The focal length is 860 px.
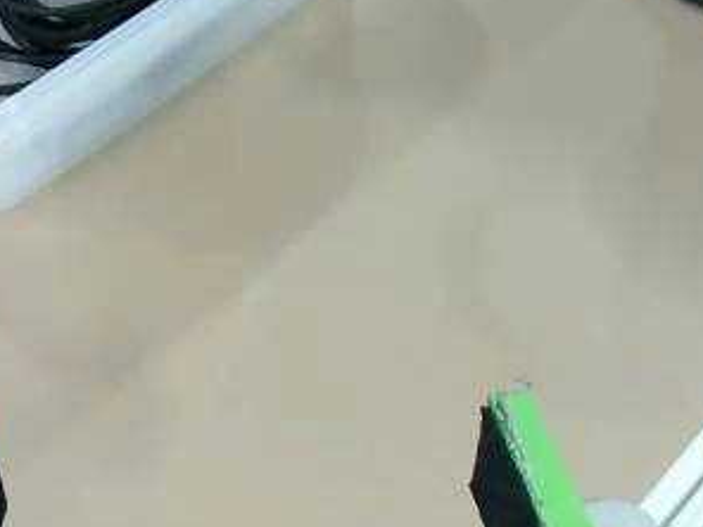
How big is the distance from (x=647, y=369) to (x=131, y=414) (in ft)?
0.923

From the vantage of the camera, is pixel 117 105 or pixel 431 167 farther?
pixel 431 167

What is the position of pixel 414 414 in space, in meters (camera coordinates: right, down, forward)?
(0.033, 0.077, 0.438)

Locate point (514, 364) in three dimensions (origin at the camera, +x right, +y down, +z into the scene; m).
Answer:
(0.088, 0.054, 0.455)

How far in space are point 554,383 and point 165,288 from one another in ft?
0.699

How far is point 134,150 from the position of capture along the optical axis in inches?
18.07

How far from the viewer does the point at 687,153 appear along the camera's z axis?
52.3 cm

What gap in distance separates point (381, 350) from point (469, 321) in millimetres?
51

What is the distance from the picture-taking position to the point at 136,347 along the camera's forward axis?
0.423m

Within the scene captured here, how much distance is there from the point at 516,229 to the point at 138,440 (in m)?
0.235

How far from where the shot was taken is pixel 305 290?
1.473 ft

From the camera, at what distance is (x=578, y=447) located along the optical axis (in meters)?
0.446

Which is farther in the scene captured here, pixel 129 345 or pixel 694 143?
pixel 694 143

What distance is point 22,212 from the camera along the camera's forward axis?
0.436m

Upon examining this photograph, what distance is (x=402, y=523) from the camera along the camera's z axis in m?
0.418

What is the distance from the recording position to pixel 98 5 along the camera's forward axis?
1.309 feet

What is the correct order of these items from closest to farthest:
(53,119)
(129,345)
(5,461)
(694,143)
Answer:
(53,119) < (5,461) < (129,345) < (694,143)

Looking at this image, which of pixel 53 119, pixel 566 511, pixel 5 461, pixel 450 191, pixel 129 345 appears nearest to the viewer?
pixel 566 511

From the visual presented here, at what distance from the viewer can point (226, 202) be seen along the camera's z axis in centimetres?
45.7

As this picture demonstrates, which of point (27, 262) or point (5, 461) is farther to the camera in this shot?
point (27, 262)

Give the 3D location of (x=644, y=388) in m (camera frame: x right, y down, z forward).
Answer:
(0.166, 0.071, 0.464)

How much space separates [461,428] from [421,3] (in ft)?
0.860

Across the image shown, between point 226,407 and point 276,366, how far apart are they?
33 millimetres
